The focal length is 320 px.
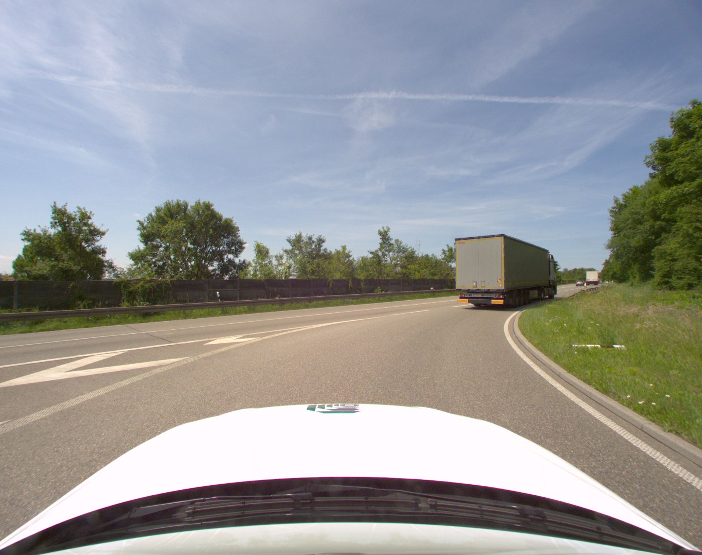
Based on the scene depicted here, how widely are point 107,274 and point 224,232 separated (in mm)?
10199

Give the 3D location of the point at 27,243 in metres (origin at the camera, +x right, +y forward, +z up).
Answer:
(-23.75, 21.85, 2.51)

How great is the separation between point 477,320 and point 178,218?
22.3 m

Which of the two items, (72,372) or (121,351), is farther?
(121,351)

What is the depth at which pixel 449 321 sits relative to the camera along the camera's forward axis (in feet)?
42.6

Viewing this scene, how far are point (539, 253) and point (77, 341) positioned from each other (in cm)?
2680

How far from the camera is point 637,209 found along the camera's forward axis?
111 ft

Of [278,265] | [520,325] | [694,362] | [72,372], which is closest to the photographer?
[72,372]

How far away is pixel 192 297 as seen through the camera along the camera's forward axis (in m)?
17.6

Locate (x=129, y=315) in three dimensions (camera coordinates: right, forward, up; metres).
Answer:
(-10.58, 14.47, -1.79)

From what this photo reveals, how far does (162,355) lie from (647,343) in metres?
10.5

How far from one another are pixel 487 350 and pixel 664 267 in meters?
26.4

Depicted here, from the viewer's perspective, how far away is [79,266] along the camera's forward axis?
22.4m

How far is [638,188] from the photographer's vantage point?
1622 inches

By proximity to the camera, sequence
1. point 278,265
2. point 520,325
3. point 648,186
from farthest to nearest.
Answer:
1. point 648,186
2. point 278,265
3. point 520,325

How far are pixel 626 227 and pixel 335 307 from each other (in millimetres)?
33575

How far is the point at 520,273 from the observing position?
64.6 feet

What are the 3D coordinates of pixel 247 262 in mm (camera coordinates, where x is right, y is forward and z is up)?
(-10114, 30489, 1411)

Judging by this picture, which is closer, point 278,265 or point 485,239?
point 485,239

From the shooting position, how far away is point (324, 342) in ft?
27.3

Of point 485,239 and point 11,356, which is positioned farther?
point 485,239

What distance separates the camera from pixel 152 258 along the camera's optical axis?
26.6 m

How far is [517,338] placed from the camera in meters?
9.09
